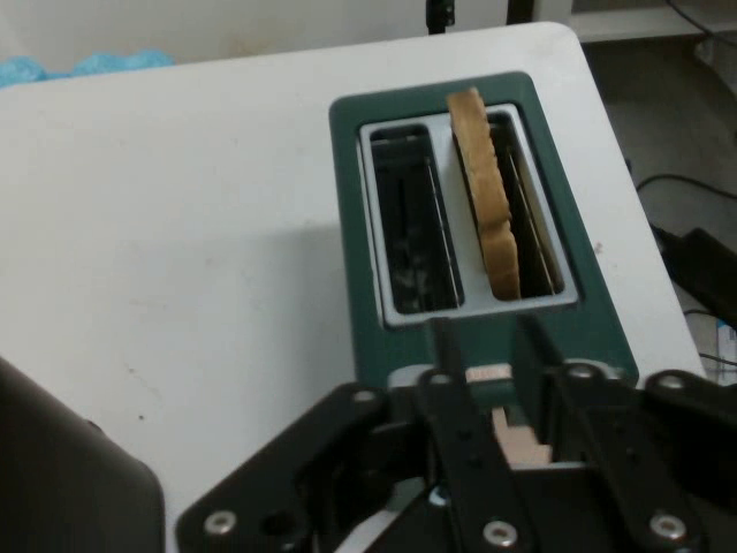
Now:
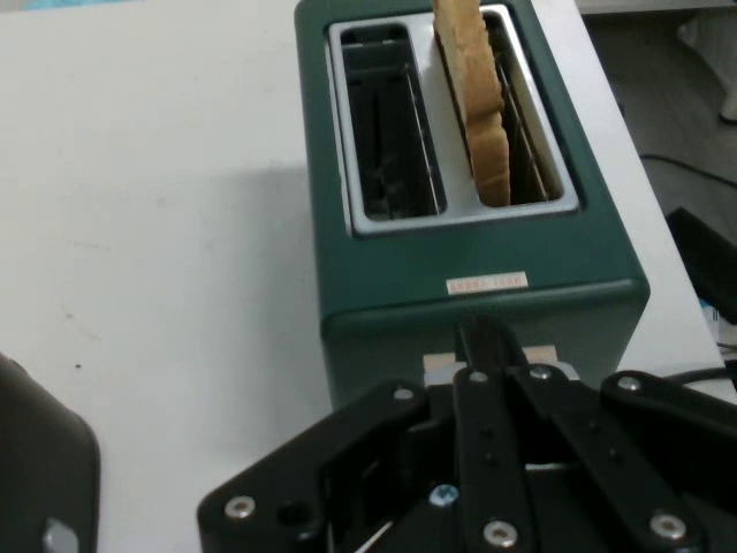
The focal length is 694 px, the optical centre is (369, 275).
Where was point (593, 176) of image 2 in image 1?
[591, 271]
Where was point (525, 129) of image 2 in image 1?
[532, 220]
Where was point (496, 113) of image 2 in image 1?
[505, 221]
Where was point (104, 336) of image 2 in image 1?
[162, 389]
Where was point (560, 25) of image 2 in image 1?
[571, 83]
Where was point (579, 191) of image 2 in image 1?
[579, 285]
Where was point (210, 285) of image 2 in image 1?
[254, 340]
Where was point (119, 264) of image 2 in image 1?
[173, 321]
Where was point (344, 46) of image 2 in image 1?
[373, 143]
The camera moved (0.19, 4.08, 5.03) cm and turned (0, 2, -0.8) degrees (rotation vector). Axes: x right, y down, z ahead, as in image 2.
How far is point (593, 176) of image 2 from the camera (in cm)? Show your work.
In image 1: (591, 271)
Lens distortion: small
Corrected for the turn = (591, 271) rotated by (0, -2, 0.8) degrees = (565, 274)
Shift in y = 274 - 176 = 98 px
Pixels from centre = 274 - 275 = -1 px
Depth = (focal length · move down - pixels from centre · move ahead) / shift = (694 · 4.08 - (-1) · 5.03) / 98 = (2831.52 - (-5.03)) / 98 = 2836.55 / 98 = 28.9 cm
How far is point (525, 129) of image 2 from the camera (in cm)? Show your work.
In image 1: (532, 220)
Lens distortion: small
Corrected for the turn = (532, 220) rotated by (0, -2, 0.8) degrees = (507, 223)
Shift in y = 223 - 129 = 94 px
Pixels from centre = 223 - 275 = -52 px
Depth = (focal length · move down - pixels from centre · move ahead) / shift = (694 · 4.08 - (-52) · 5.03) / 94 = (2831.52 - (-261.56)) / 94 = 3093.08 / 94 = 32.9 cm
